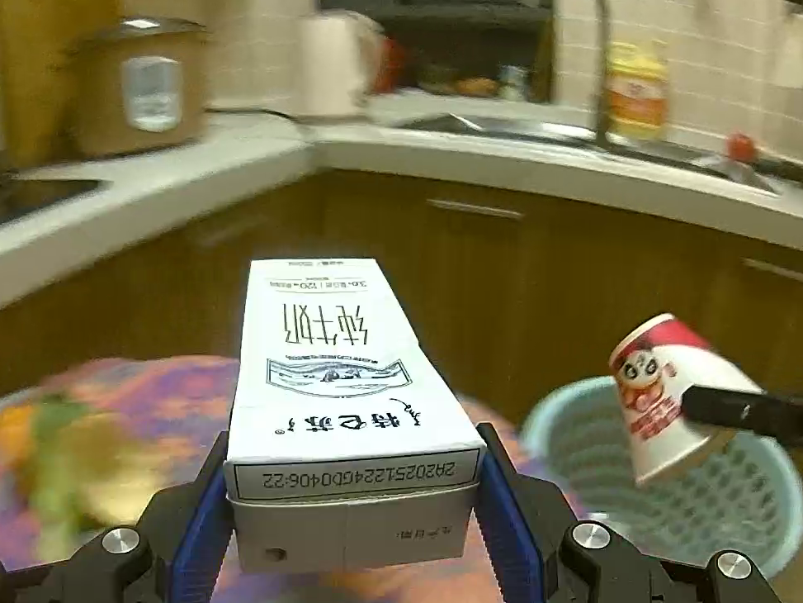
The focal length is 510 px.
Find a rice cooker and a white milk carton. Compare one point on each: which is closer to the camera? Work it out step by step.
Rice cooker: pixel (139, 85), depth ~ 71.5 cm
White milk carton: pixel (337, 394), depth ~ 11.7 cm
Depths: 11.7 < 71.5
Closer: white milk carton
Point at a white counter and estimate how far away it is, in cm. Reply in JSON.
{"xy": [192, 173], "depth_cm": 60.9}
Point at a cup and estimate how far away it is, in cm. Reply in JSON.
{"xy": [663, 394], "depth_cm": 22.6}
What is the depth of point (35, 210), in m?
0.478
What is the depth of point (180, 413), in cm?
35.2
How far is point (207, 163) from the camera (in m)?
0.657
